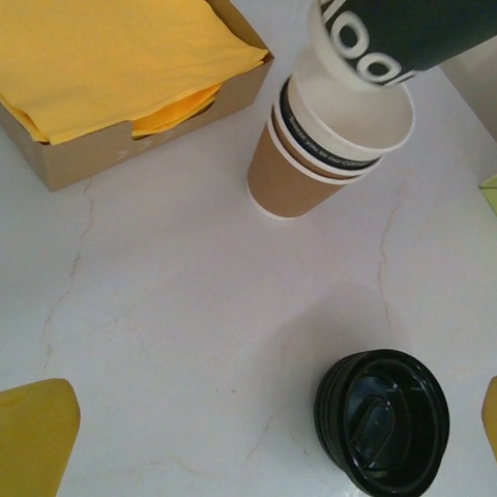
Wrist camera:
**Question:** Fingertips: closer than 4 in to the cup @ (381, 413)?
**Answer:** No.

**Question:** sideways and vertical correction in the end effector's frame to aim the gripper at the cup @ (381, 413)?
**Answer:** 2.9 in right, then 6.1 in down.

